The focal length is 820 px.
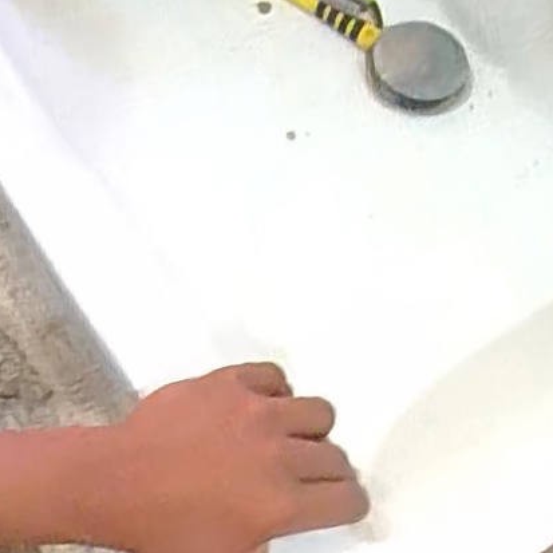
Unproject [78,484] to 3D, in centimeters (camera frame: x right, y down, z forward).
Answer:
(-8.0, 8.4, 32.3)

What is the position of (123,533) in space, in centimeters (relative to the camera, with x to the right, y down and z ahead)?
(-6.1, 10.3, 31.9)

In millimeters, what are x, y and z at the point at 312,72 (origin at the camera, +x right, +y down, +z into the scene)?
(24, -143, 610)

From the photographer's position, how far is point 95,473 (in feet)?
1.067

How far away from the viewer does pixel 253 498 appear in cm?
31.1

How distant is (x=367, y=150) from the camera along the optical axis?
606 mm

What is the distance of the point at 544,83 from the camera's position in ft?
1.911

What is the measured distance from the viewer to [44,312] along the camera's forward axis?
0.533 m

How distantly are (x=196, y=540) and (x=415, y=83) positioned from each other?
0.400 meters

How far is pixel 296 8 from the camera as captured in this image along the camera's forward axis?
24.58 inches

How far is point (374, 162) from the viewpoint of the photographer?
0.604 meters

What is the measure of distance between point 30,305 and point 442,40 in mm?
340

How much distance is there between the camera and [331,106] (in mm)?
606

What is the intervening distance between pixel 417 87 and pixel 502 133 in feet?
0.221

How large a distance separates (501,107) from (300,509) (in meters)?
0.375

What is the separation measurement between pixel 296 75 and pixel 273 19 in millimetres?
48

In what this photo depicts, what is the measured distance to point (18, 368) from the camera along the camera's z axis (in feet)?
1.733
